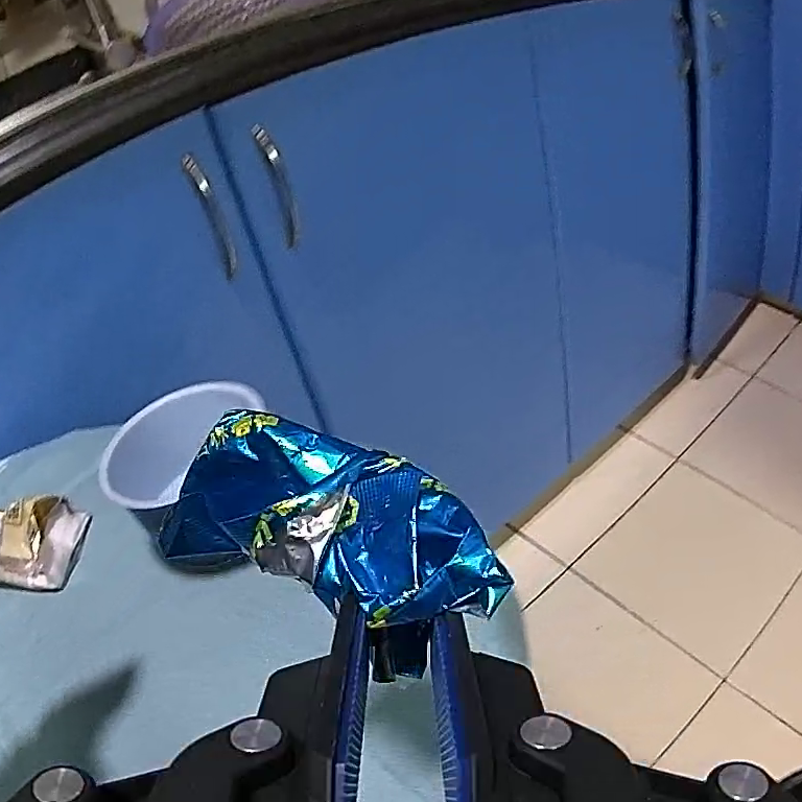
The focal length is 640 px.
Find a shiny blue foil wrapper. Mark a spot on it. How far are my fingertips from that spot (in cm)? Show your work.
Where the fingertips would meet: at (402, 627), depth ≈ 12.9 cm
Shiny blue foil wrapper: at (336, 515), depth ≈ 12.4 cm
Forward = object depth - fingertip depth = 12.4 - 12.9 = -0.5 cm
Right of the fingertips ≈ -1.3 cm
Down from the fingertips ≈ -2.4 cm
Distance = sqrt(forward^2 + right^2 + down^2) = sqrt((-0.5)^2 + (-1.3)^2 + (-2.4)^2) = 2.8 cm
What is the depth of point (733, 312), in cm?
121.7
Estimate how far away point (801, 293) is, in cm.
119.6
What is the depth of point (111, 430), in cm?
41.1
